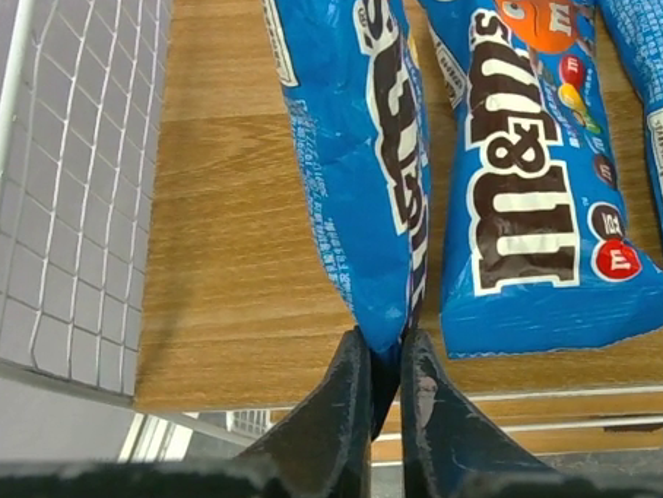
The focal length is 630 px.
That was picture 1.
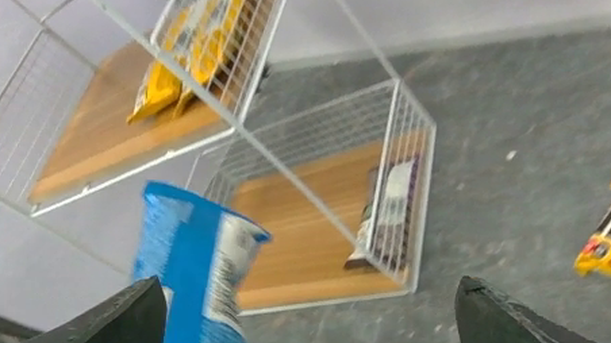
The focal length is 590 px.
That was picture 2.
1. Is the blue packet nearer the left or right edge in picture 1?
right
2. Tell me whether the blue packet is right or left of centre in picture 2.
left
